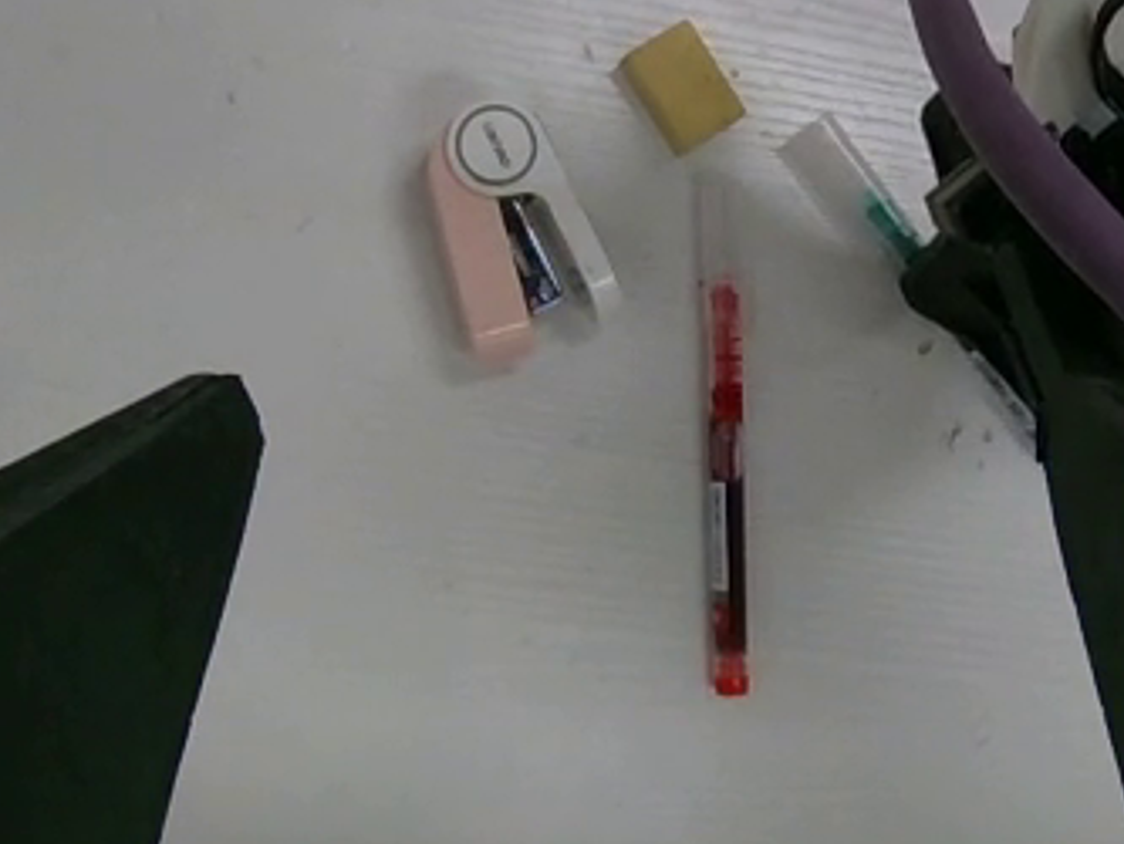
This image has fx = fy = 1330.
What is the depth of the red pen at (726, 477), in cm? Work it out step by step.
True span ≈ 14.2 cm
Opposite edges: (718, 180), (732, 693)
Apparent span = √((732 − 718)² + (693 − 180)²) = 513 px
Distance from the camera = focal length × true span / apparent span = 1330 × 14.2 / 513 = 36.8 cm
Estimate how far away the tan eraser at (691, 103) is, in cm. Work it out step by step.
True span ≈ 3.2 cm
Opposite edges: (651, 42), (715, 138)
Apparent span = √((715 − 651)² + (138 − 42)²) = 115 px
Distance from the camera = focal length × true span / apparent span = 1330 × 3.2 / 115 = 37.0 cm
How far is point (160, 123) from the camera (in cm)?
34.0
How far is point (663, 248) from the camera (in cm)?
37.3
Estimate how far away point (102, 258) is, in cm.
33.2
